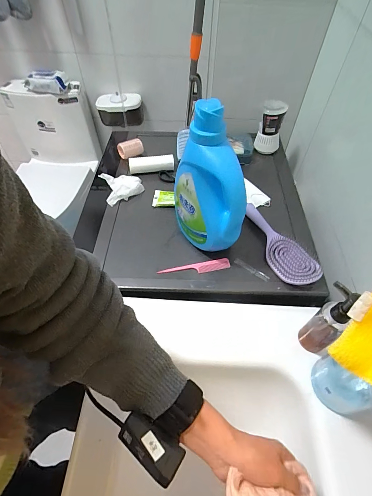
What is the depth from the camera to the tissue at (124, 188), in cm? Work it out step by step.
Edge pixels: (98, 177), (138, 177)
Physical size parallel to the image plane ≈ 10.5 cm
Apparent size = 138 - 98 = 40 px
Focal length ≈ 280 px
Depth = focal length * physical size / apparent size = 280 * 10.5 / 40 = 73.5 cm
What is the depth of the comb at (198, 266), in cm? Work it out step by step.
Edge pixels: (157, 274), (229, 260)
Physical size parallel to the image plane ≈ 15.3 cm
Apparent size = sqrt((229 - 157)^2 + (274 - 260)^2) = 73 px
Depth = focal length * physical size / apparent size = 280 * 15.3 / 73 = 58.7 cm
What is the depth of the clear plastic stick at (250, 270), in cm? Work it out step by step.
Edge pixels: (234, 260), (269, 280)
Physical size parallel to the image plane ≈ 8.4 cm
Apparent size = sqrt((269 - 234)^2 + (280 - 260)^2) = 40 px
Depth = focal length * physical size / apparent size = 280 * 8.4 / 40 = 58.8 cm
